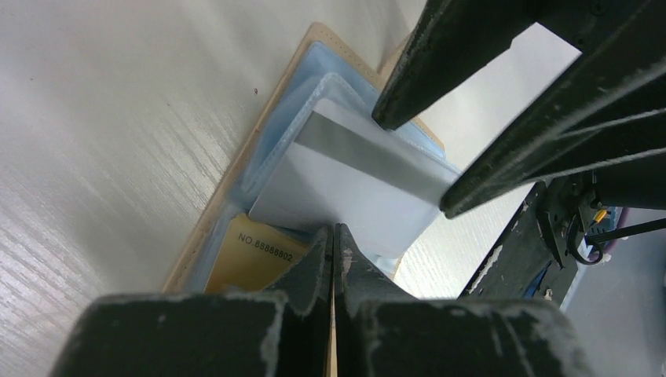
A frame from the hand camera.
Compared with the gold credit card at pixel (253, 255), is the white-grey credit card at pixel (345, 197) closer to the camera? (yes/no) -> no
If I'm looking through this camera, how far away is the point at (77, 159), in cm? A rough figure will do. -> around 10 cm
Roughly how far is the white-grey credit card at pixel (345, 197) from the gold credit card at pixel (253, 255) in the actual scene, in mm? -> around 47 mm
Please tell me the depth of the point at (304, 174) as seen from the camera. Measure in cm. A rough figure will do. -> around 14 cm
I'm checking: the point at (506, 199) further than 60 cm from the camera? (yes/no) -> no
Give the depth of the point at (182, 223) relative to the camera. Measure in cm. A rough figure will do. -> around 12 cm
